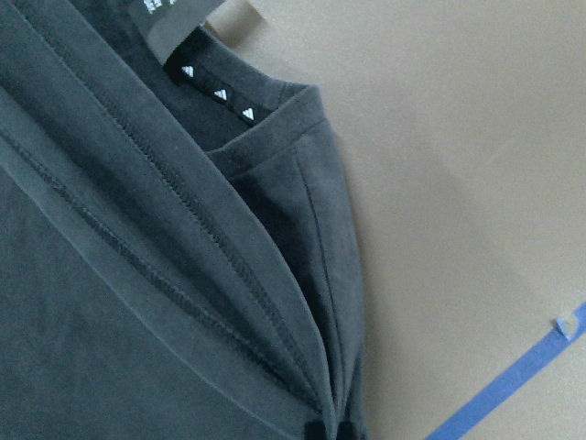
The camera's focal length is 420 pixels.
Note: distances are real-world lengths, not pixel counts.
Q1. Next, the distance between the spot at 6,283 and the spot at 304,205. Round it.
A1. ~0.15 m

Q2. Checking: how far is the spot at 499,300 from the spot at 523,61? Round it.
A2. ~0.11 m

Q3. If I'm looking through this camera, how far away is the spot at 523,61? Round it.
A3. ~0.19 m

